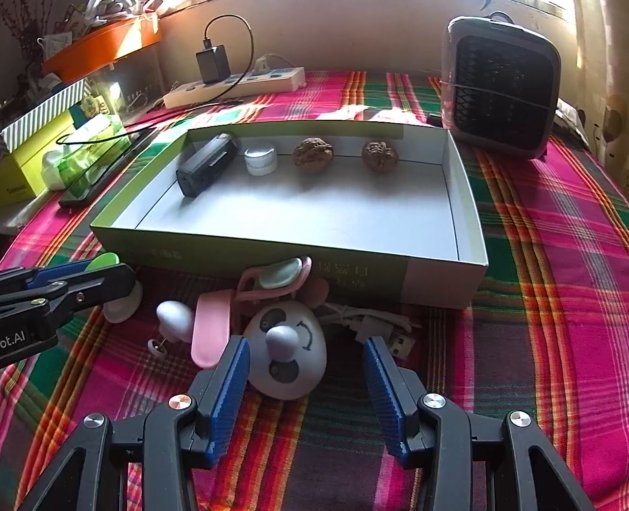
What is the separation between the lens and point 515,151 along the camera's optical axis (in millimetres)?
232

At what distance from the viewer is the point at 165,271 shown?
18.1 centimetres

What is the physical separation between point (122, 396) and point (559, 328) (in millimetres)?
243

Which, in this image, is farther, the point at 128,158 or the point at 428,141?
the point at 128,158

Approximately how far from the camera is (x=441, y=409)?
0.071 meters

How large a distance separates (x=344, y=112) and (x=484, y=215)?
0.702 feet

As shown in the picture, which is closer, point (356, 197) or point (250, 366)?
point (250, 366)

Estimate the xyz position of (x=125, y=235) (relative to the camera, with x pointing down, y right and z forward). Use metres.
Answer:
(-0.014, -0.117, 0.162)

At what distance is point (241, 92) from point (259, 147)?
25.4cm

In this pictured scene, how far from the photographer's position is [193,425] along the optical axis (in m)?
0.068

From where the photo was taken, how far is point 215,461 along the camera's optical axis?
0.062 metres

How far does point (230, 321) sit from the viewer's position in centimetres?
13.0

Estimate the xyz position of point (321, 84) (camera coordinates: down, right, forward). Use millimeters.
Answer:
(-275, 13, 431)

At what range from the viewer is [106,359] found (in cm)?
13.8

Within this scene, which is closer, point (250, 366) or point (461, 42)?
point (250, 366)

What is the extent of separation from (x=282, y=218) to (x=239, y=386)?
129 mm

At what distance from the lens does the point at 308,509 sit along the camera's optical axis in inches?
3.45

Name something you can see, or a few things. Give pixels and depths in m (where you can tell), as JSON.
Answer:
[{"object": "white USB cable", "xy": [380, 328]}, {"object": "small fan heater", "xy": [500, 85], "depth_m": 0.197}, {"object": "white mouse-shaped toy", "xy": [288, 353], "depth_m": 0.116}]
